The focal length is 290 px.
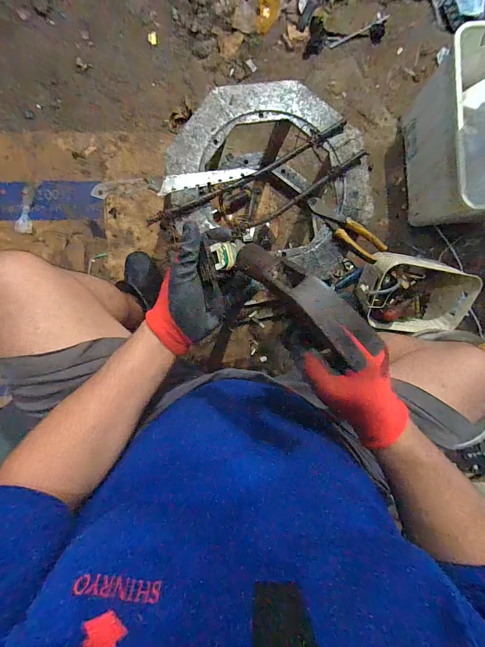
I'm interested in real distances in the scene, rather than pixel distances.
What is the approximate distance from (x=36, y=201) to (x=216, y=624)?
1.023 meters

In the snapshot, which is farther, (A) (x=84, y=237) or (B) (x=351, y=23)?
(B) (x=351, y=23)

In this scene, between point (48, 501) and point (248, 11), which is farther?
point (248, 11)

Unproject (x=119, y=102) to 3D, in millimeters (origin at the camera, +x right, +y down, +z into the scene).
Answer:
(-378, -679, 881)

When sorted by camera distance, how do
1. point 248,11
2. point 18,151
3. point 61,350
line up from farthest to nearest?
point 248,11 > point 18,151 > point 61,350

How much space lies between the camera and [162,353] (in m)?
0.351

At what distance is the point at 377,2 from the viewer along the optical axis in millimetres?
957

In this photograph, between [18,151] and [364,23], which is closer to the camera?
[18,151]

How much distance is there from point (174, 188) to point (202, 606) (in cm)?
59.4

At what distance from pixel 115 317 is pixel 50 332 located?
12.3 centimetres

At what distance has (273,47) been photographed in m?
0.940

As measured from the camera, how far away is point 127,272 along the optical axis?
32.52 inches

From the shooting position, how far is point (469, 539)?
0.286m

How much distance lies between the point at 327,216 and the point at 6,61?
3.487ft

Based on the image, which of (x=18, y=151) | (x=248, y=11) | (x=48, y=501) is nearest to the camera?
(x=48, y=501)

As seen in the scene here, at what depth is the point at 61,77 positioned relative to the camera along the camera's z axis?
2.821 feet

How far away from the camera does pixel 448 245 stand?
920 millimetres

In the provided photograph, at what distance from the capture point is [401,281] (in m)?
0.790

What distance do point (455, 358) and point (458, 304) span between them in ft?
1.434

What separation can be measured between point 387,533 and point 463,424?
0.248 meters

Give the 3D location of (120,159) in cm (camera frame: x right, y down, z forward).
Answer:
(-37.2, -50.0, 87.3)

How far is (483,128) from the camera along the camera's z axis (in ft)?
2.057

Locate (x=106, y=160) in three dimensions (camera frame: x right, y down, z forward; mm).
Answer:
(-411, -492, 866)
